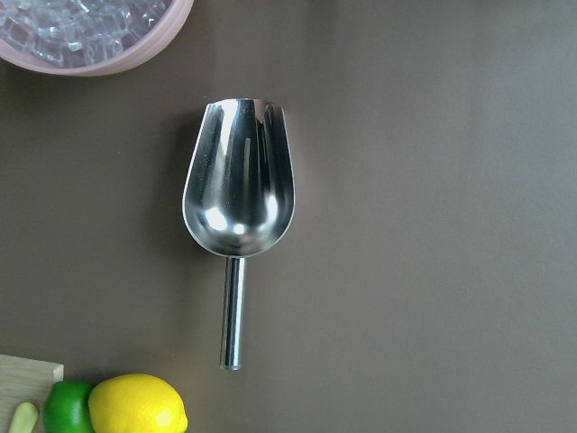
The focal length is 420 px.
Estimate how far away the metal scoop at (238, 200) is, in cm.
37.0
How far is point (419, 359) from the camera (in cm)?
39.8
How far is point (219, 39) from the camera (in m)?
0.39
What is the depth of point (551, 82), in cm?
37.5
